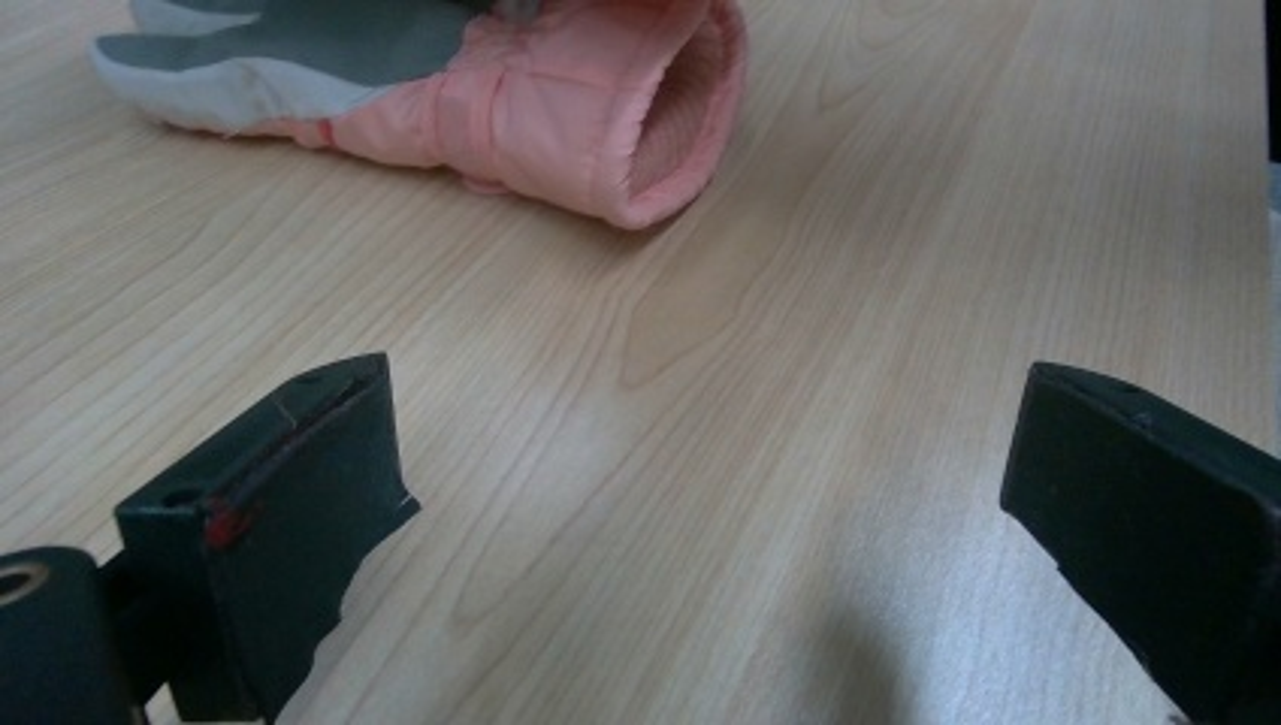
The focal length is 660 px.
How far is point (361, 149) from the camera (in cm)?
18.6
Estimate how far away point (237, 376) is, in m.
0.147
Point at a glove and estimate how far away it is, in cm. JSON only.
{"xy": [572, 107], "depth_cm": 14.9}
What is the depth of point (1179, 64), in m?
0.230
